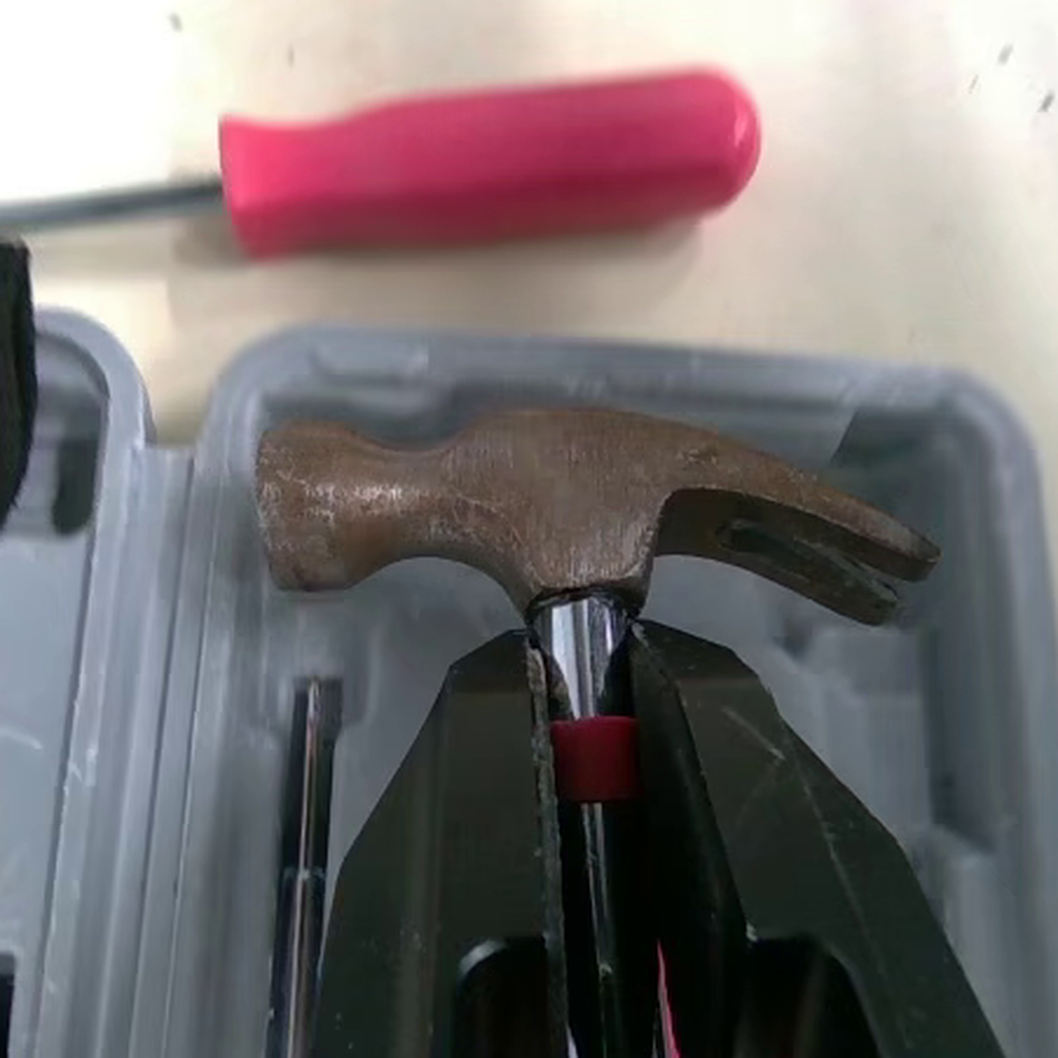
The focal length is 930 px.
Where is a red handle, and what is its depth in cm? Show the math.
Position in the image: (523, 162)
Edges: (226, 192), (759, 137)
Span in the image = sqrt((759 - 226)^2 + (192 - 137)^2) = 536 px
Actual span: about 8.7 cm
Distance = focal length * actual span / span in the image = 930 * 8.7 / 536 = 15.1 cm
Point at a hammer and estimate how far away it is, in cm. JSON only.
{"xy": [558, 502], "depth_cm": 10.2}
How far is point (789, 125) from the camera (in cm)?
17.2
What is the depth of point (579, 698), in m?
0.093
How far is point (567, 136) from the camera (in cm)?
15.0
